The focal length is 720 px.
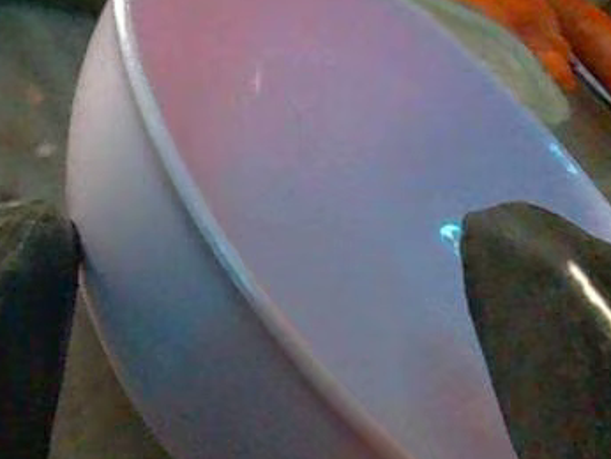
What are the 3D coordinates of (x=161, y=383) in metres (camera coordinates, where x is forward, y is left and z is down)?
(0.096, 0.019, 0.021)

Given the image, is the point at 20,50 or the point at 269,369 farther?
the point at 20,50

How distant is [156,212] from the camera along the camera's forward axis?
87mm

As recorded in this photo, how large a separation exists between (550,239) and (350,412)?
0.098ft

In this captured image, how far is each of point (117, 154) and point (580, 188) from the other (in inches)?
5.56

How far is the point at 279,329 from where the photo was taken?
0.078 meters

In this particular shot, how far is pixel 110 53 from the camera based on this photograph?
0.098 meters

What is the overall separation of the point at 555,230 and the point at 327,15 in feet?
0.353

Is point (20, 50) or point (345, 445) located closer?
point (345, 445)

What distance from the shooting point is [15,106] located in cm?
15.6

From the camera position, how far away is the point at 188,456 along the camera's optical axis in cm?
10.2

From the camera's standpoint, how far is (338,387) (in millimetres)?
78

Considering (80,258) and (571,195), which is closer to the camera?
(80,258)

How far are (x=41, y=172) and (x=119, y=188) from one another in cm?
6.5

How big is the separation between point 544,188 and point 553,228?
0.120 metres

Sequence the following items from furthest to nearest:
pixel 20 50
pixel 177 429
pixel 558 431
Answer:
pixel 20 50 > pixel 177 429 > pixel 558 431

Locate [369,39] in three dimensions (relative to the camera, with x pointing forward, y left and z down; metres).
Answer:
(0.183, -0.016, -0.049)

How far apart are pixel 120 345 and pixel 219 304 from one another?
2.6cm

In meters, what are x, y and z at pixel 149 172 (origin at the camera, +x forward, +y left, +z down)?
(0.088, 0.020, -0.007)

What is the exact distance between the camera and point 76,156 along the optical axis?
103 millimetres

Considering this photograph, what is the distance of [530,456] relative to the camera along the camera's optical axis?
0.084 meters

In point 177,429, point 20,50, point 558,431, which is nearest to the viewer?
point 558,431

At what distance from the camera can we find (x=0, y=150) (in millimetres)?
146
